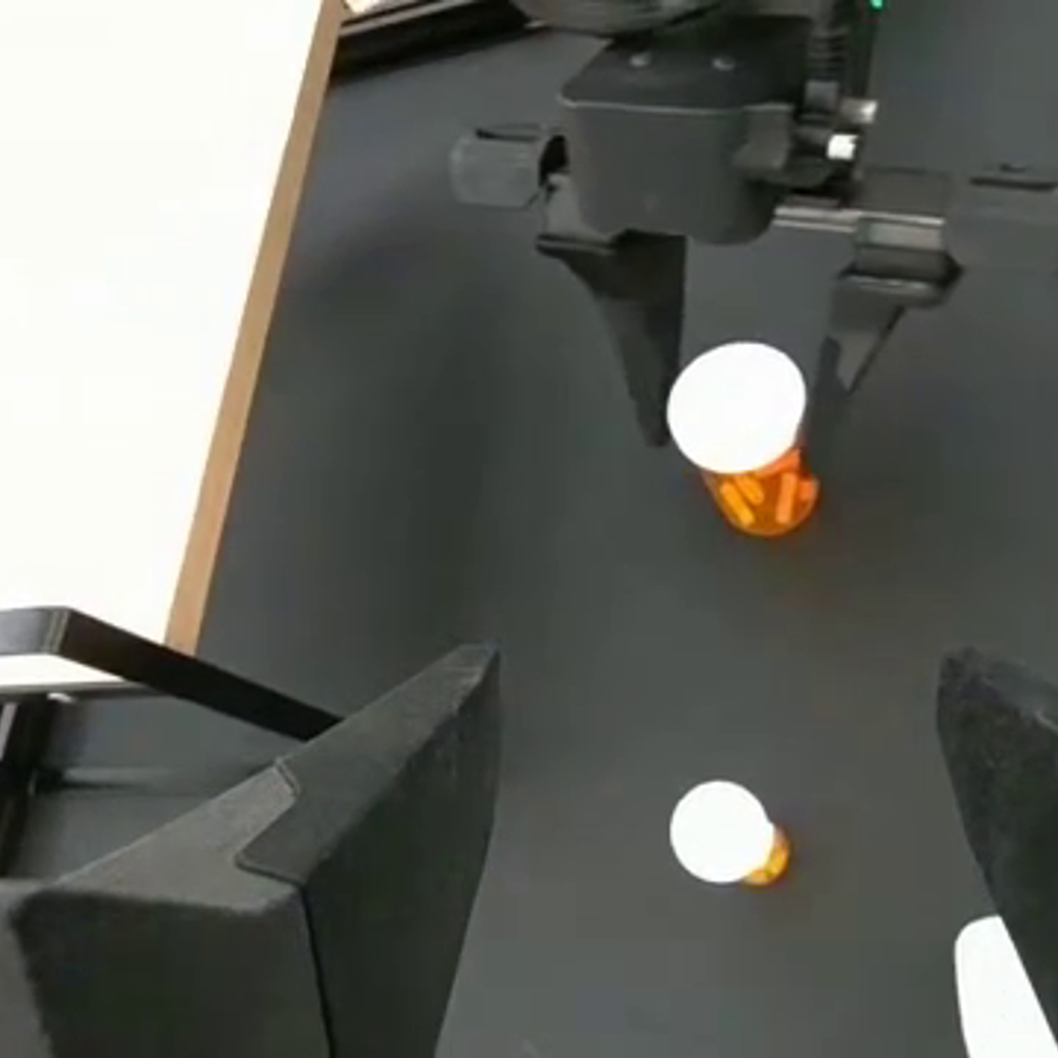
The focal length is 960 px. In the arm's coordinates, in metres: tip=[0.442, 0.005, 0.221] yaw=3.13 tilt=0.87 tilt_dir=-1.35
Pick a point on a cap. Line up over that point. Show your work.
Cap: at (718, 824)
Where the gripper would land: (858, 924)
Gap right in the image ≈ -0.031 m
Gap up in the image ≈ 0.021 m
Image right, in the arm's axes = (cos(yaw), sin(yaw)) = (cos(3.13), sin(3.13)) = (-1.000, 0.012)
Image up, in the arm's axes = (-sin(yaw), cos(yaw)) = (-0.012, -1.000)
Move = gap right × image right + gap up × image up = -0.031 × (-1.000, 0.012) + 0.021 × (-0.012, -1.000) = (0.031, -0.021) m
Goal = tip + move = (0.442, 0.005) + (0.031, -0.021) = (0.473, -0.016) m
Length of the move = √(0.031² + (-0.021)²) = 0.037 m
Lined up already (within 0.02 m)? 0.037 ≥ 0.02, so no
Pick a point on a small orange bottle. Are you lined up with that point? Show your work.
Small orange bottle: at (736, 398)
Where the gripper would land: (858, 924)
Gap right in the image ≈ -0.017 m
Gap up in the image ≈ 0.151 m
Image right, in the arm's axes = (cos(yaw), sin(yaw)) = (cos(3.13), sin(3.13)) = (-1.000, 0.012)
Image up, in the arm's axes = (-sin(yaw), cos(yaw)) = (-0.012, -1.000)
Move = gap right × image right + gap up × image up = -0.017 × (-1.000, 0.012) + 0.151 × (-0.012, -1.000) = (0.015, -0.151) m
Goal = tip + move = (0.442, 0.005) + (0.015, -0.151) = (0.457, -0.146) m
Length of the move = √(0.015² + (-0.151)²) = 0.152 m
Lined up (within 0.02 m)? 0.152 ≥ 0.02, so no
